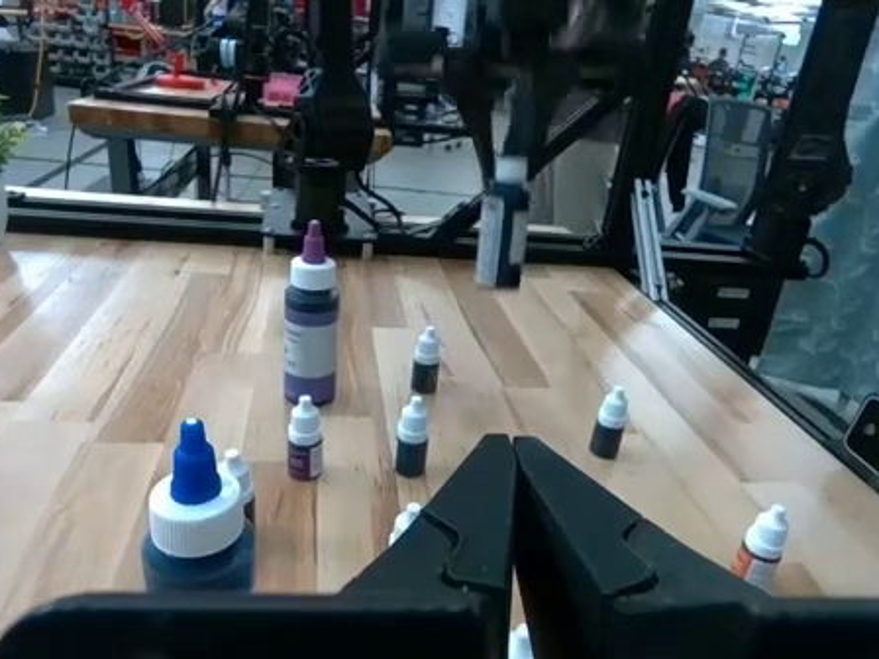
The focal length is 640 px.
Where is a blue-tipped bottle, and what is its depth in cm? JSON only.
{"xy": [197, 542], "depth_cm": 19.0}
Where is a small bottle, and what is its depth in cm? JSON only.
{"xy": [611, 414], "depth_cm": 40.5}
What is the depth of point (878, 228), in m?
1.816
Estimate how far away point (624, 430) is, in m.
0.451
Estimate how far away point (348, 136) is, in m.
0.650
